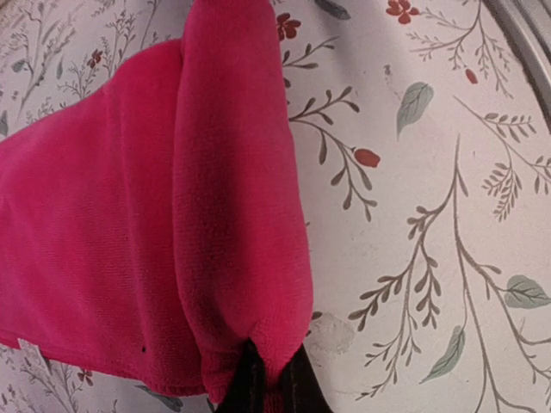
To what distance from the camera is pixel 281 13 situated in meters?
0.130

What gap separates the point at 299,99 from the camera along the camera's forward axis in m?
0.122

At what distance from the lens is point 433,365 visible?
0.096 metres

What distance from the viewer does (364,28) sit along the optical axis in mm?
121

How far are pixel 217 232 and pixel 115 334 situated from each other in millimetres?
76

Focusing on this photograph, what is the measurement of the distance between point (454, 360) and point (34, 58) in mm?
346

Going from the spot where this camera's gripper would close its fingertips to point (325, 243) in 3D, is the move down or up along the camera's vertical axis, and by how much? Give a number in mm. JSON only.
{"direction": "up", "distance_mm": 36}

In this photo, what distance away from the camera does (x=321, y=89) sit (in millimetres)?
120

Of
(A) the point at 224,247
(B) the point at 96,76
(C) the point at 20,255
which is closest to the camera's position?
(A) the point at 224,247

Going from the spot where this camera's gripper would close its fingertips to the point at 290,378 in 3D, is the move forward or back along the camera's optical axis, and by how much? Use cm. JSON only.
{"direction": "back", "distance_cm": 2.5}

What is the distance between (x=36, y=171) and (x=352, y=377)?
0.179 metres

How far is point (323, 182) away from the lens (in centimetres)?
11.5

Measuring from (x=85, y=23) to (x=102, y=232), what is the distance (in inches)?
6.72

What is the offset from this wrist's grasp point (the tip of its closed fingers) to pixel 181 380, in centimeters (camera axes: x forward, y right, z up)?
(0.0, -3.5, -1.6)

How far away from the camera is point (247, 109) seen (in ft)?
0.283

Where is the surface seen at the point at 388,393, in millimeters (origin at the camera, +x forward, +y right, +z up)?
(97, 48, -79)

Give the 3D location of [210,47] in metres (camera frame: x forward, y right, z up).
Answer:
(0.086, -0.021, 0.051)

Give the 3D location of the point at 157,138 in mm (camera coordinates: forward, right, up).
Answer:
(98, -41, 23)

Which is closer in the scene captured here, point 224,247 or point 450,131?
point 224,247

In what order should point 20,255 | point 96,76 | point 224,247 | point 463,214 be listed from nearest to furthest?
point 224,247 → point 463,214 → point 20,255 → point 96,76

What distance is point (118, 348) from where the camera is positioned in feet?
0.350

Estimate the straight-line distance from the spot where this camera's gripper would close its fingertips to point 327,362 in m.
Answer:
0.027

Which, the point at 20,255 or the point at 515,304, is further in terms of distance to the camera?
the point at 20,255

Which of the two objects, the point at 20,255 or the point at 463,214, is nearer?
the point at 463,214

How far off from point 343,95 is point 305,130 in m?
0.023

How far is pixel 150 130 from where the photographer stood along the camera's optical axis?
0.321ft

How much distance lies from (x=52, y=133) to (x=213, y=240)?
4.37 inches
